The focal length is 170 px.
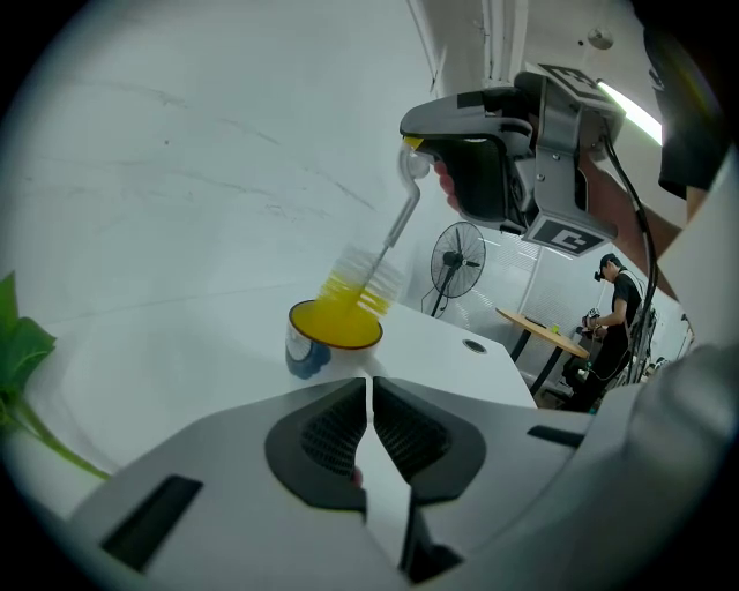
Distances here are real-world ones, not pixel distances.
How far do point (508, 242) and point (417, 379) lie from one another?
2302 millimetres

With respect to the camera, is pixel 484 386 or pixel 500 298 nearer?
pixel 484 386

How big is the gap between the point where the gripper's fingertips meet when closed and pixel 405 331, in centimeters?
30.1

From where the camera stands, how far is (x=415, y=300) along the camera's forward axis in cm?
225.8

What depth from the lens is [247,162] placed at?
235 mm

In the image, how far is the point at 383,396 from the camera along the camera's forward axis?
0.281 feet

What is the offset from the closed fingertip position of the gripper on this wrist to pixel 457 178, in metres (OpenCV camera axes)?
(0.072, -0.157, 0.020)

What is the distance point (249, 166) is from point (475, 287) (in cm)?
229.6

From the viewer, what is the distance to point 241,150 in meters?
0.214

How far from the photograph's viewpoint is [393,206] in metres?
0.865

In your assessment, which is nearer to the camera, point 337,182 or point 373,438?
point 373,438

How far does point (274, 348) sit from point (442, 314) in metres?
2.228

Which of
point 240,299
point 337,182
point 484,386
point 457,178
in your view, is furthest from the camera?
point 337,182

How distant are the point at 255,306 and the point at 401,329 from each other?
315 millimetres

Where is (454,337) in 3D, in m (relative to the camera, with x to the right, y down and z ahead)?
(0.227, 0.116, 0.431)

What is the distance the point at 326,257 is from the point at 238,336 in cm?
38.6

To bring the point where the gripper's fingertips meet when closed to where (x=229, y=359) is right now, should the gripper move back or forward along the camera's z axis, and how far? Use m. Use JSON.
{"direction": "forward", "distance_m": 0.063}

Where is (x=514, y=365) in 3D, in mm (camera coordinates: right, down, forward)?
(369, 180, 349)

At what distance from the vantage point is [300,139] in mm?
299

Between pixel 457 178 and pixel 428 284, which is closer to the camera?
pixel 457 178

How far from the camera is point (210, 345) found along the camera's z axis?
0.578ft

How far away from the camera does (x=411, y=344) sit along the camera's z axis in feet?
1.134

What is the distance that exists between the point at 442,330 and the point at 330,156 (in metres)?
0.570

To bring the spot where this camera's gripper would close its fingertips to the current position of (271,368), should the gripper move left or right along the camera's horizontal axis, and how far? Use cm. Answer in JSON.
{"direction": "left", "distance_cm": 12.7}

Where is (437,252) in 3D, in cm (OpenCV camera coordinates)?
(67.5, -41.8, 164.0)

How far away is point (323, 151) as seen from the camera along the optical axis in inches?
14.52

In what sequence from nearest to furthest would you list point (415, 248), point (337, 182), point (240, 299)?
point (240, 299) < point (337, 182) < point (415, 248)
